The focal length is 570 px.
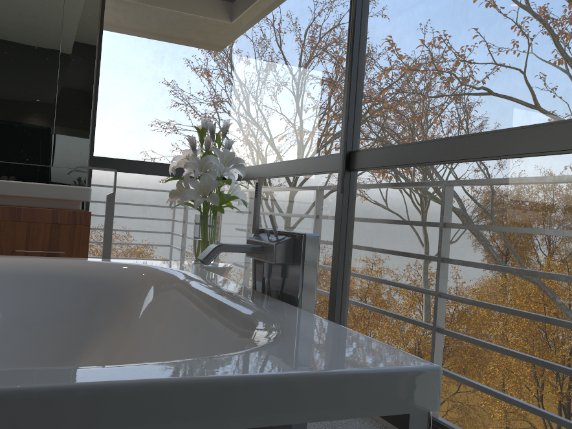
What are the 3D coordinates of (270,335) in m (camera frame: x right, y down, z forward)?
(-0.03, 0.28, 1.31)

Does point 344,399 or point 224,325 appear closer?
point 344,399

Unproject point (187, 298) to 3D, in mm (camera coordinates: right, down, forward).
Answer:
(-349, 300, 2049)

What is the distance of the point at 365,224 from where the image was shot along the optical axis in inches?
152

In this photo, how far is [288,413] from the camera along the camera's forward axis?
37.4 inches

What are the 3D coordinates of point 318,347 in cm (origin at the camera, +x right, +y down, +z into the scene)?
(7, 27, 116)

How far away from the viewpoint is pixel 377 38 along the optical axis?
160 inches

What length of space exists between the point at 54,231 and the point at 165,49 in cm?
379

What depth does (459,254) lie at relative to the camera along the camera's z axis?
3.13m

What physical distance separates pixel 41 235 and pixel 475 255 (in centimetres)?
246

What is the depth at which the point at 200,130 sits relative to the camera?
306cm

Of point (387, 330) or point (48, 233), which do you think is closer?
point (48, 233)

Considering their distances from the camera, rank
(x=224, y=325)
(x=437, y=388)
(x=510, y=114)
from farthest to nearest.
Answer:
(x=510, y=114), (x=224, y=325), (x=437, y=388)

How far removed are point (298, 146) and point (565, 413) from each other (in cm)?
2200

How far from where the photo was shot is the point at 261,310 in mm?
1580

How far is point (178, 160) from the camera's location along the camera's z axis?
121 inches

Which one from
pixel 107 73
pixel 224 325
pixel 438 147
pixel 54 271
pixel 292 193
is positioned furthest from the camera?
pixel 292 193

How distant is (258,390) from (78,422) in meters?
0.27

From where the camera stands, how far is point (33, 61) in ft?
12.2

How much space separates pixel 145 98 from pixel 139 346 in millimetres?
4786

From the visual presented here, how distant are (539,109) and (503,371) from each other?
86.7 feet

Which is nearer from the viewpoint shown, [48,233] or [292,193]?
[48,233]

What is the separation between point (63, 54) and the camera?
12.5 ft
